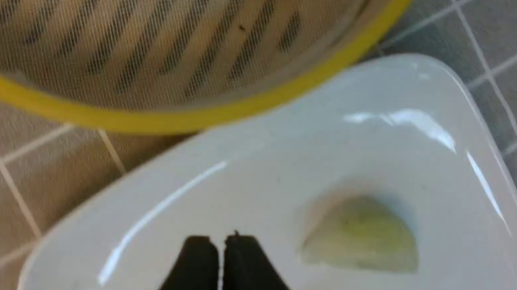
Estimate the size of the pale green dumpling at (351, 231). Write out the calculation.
Physical size ~ 4.6 cm
Edges: (315, 228), (413, 237)
Size in the image = sqrt((413 - 315)**2 + (237 - 228)**2) = 98 px
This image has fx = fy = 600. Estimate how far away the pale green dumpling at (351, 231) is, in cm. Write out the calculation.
Distance = focal length * physical size / size in the image = 600 * 4.6 / 98 = 28.2 cm
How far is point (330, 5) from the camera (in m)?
0.273
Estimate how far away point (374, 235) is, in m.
0.279
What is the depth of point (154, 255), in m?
0.277
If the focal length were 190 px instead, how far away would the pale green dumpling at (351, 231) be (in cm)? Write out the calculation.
Distance = focal length * physical size / size in the image = 190 * 4.6 / 98 = 8.9 cm
